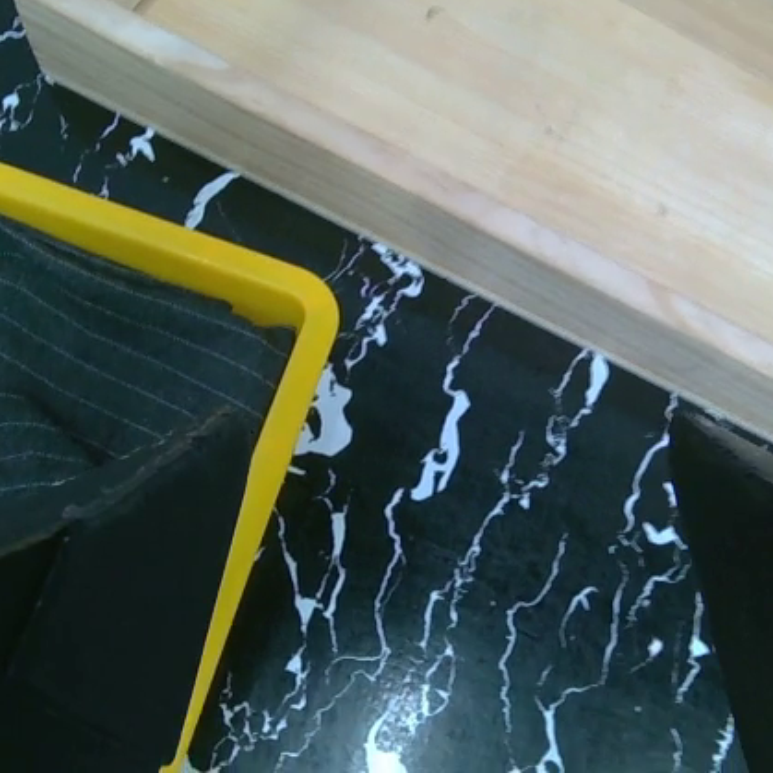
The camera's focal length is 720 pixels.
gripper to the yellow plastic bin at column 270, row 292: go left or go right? left
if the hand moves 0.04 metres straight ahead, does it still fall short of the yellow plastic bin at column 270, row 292 Yes
